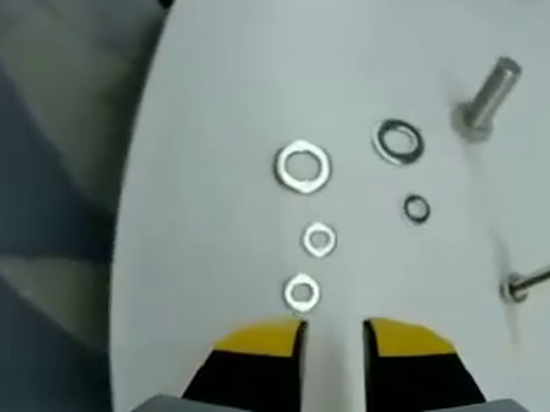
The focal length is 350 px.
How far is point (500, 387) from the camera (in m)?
0.154
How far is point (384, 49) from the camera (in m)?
0.282
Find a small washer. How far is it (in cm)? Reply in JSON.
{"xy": [394, 125], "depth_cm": 23.8}
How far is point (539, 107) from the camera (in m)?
0.275
